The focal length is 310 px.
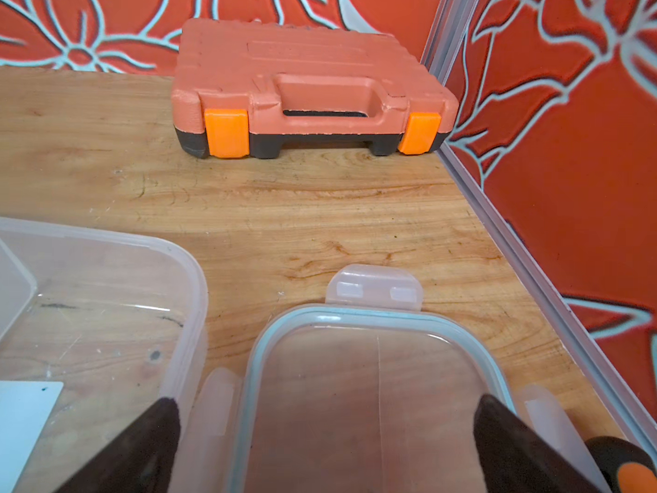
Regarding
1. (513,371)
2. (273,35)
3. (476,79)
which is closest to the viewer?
(513,371)

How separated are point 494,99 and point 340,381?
0.351m

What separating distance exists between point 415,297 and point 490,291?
7.6 centimetres

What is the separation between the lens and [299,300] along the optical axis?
0.687ft

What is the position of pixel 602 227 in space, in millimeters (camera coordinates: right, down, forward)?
(231, -15, 264)

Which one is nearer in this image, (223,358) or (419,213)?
(223,358)

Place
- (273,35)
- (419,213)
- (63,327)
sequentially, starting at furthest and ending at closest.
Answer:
(273,35) → (419,213) → (63,327)

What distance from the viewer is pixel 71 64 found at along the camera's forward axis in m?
0.379

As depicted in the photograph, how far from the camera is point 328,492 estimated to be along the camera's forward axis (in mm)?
148

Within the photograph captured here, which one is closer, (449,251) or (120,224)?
(120,224)

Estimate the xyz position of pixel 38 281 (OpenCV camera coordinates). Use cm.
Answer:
(-17.4, 1.9, 18.7)

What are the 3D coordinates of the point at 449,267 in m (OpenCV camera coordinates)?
(0.096, 0.015, 0.248)

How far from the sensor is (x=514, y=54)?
332 millimetres

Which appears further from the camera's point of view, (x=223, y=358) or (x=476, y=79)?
(x=476, y=79)

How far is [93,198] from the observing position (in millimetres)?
235

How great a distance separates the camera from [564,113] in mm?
287

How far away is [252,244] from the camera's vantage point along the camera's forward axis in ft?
0.759

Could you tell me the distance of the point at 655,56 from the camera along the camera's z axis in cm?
22.3

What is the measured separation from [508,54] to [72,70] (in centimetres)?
49.4

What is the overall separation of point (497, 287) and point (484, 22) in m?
0.315

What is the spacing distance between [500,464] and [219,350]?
5.71 inches

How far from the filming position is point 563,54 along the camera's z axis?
28.3cm

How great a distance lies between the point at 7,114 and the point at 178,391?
0.326m
